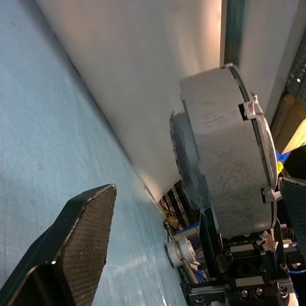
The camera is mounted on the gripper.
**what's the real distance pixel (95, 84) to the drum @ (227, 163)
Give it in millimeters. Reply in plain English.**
Going straight from pixel (95, 84) to the drum @ (227, 163) covers 570 millimeters.

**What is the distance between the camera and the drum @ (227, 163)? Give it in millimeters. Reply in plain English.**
Relative to the camera, the drum @ (227, 163) sits at a depth of 95 millimeters.

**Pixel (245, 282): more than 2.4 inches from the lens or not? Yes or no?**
yes

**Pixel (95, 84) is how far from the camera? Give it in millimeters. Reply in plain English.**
In camera coordinates, pixel (95, 84) has a depth of 614 millimeters.

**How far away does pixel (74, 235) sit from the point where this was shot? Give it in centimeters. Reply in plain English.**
Pixel (74, 235) has a depth from the camera of 6.8 centimeters.

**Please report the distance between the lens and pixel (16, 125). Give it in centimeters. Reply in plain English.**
The estimated depth of pixel (16, 125) from the camera is 23.7 centimeters.

